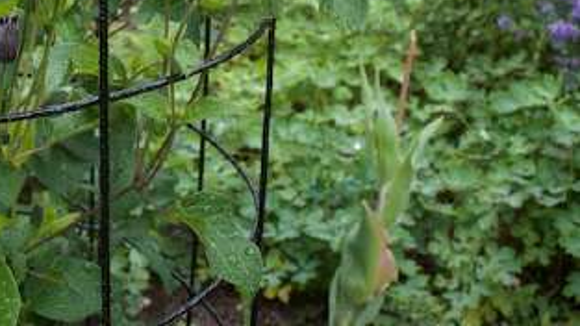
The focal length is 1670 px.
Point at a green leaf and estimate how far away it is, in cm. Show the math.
Pixel: (223, 239)
Edges: (193, 195), (256, 291)
Size in pixels = √((256 − 193)² + (291 − 195)²) = 115 px
True size ≈ 6.7 cm
Depth = focal length × true size / size in pixels = 1670 × 6.7 / 115 = 97.3 cm
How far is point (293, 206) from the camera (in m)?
1.429
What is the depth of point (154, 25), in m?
1.025
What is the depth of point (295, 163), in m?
1.467
